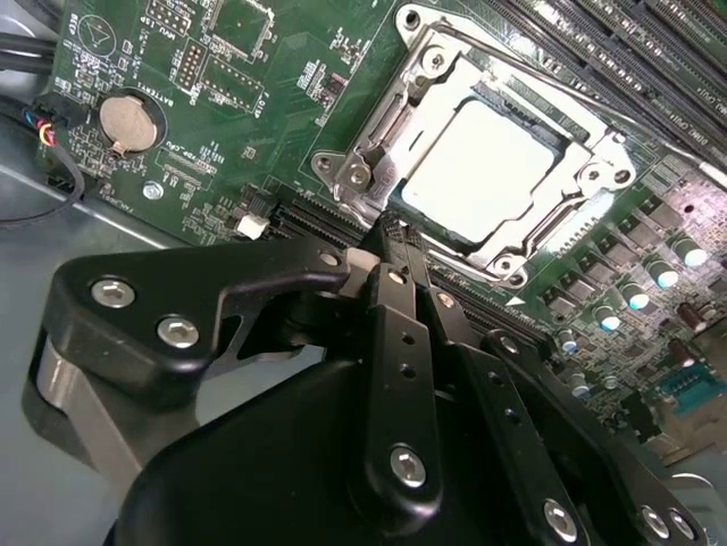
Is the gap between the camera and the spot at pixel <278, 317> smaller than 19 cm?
Yes
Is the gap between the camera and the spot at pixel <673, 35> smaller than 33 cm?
Yes
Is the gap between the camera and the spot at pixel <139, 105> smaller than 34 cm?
Yes
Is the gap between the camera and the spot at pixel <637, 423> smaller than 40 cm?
Yes
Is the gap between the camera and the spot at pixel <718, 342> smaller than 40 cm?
Yes
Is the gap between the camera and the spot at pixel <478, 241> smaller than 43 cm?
Yes
